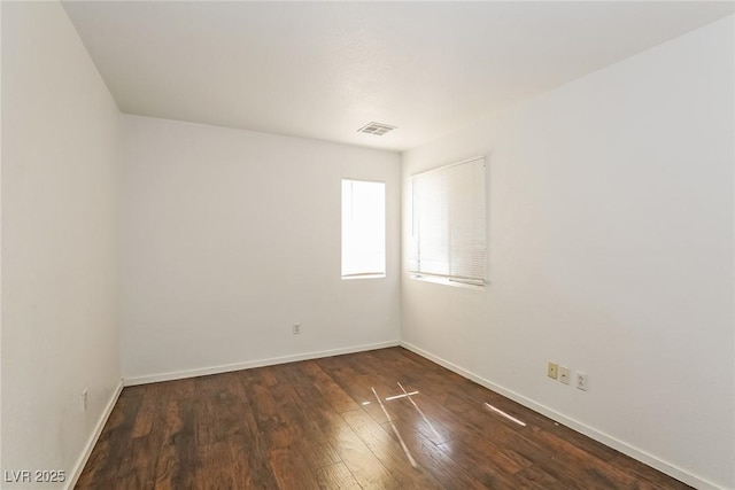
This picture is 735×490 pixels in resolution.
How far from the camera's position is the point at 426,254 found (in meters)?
4.22

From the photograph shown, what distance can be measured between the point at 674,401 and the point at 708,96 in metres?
1.71

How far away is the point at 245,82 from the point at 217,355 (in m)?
2.65

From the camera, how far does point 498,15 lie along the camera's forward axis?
187cm

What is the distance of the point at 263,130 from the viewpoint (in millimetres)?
3840

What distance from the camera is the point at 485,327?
3.40 m

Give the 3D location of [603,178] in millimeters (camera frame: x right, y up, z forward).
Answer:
(1590, 449, 2441)

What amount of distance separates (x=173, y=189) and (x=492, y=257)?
3125mm

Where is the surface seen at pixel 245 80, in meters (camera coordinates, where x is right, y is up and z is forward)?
(-0.89, 1.20, 2.65)

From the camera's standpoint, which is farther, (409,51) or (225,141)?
(225,141)

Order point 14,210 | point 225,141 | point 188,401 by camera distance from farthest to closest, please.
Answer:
point 225,141
point 188,401
point 14,210

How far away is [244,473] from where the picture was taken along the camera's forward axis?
6.95 ft

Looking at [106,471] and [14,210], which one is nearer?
[14,210]

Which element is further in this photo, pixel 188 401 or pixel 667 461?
pixel 188 401

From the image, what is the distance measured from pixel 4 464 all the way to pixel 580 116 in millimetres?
3503

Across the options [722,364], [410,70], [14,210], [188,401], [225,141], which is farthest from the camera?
[225,141]

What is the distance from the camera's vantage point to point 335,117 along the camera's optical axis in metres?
3.40

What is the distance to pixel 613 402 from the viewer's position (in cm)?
237

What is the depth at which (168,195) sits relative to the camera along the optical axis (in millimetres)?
3535

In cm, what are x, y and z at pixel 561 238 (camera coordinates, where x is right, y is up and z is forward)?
(145, 5, 272)

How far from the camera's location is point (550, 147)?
279cm

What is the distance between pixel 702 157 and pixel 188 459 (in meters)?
3.47

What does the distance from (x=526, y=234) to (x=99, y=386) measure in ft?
11.1
